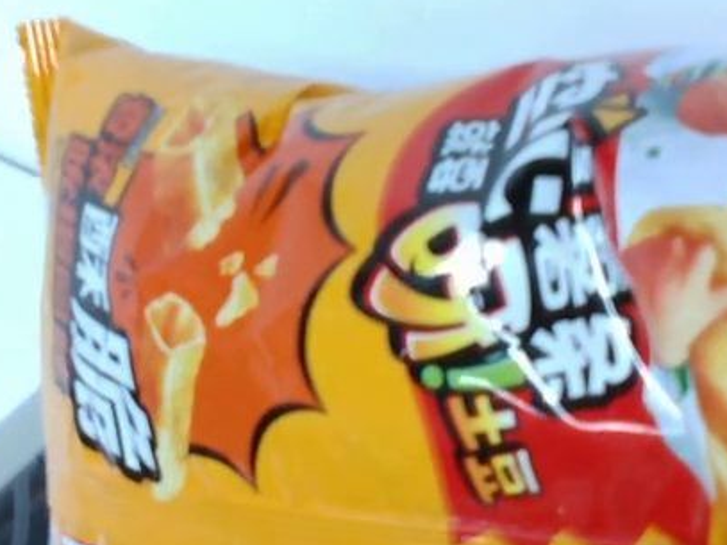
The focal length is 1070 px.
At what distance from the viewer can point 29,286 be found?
677 millimetres

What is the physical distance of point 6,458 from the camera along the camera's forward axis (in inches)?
25.88

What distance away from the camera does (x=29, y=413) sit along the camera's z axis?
2.143 feet

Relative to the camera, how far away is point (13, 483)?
66.8 centimetres
